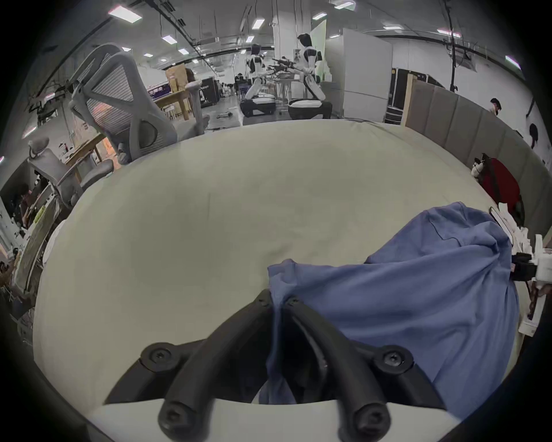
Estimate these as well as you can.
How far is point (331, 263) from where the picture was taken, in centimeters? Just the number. 17.7
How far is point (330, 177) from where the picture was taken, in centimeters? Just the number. 29.6
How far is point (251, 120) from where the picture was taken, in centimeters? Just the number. 258.2
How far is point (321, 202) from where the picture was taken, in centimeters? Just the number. 24.8
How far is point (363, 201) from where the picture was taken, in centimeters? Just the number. 24.8
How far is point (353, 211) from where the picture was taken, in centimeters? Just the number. 23.3
